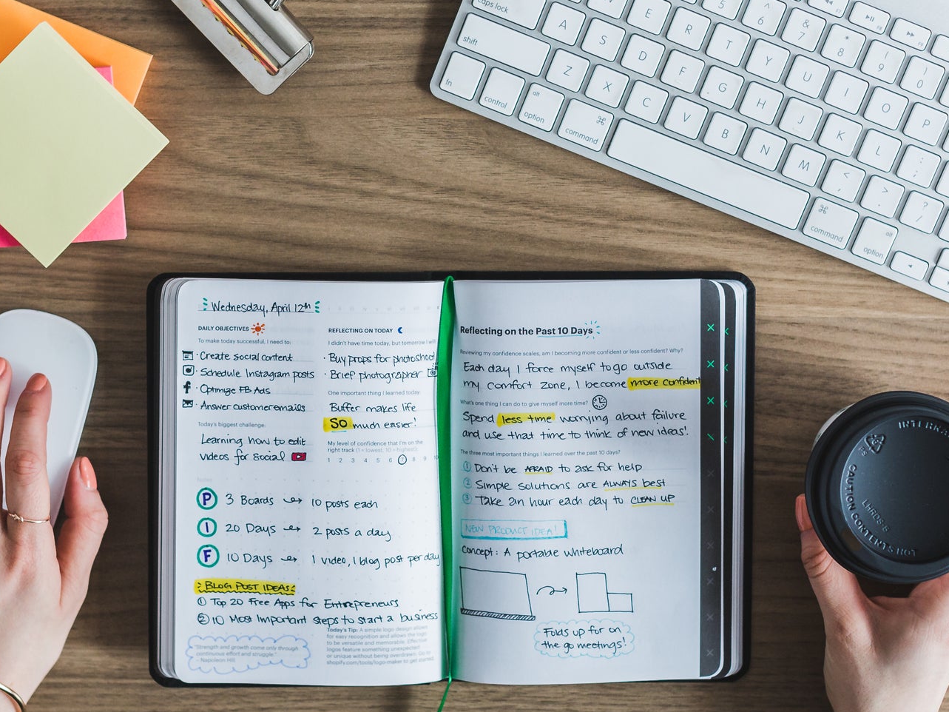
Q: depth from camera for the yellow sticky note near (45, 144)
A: 20.1 in.
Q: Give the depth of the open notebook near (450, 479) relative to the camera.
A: 20.5 in.
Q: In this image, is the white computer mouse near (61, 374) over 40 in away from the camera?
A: Nope.
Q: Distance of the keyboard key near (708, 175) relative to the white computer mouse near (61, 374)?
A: 12.1 in.
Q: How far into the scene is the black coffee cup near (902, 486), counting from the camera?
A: 18.4 in.
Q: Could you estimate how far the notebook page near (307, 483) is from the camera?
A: 20.4 in.
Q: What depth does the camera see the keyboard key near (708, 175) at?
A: 20.4 in.
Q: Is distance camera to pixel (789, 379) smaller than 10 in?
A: Nope.
